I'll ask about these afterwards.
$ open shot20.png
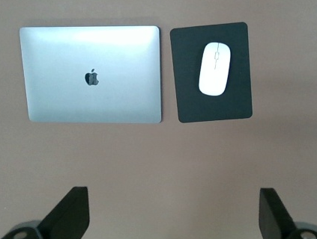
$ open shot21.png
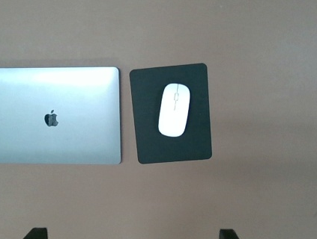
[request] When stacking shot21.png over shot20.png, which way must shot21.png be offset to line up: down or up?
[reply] up
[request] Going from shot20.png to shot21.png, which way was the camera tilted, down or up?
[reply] up
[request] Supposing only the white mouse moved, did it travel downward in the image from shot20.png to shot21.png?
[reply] yes
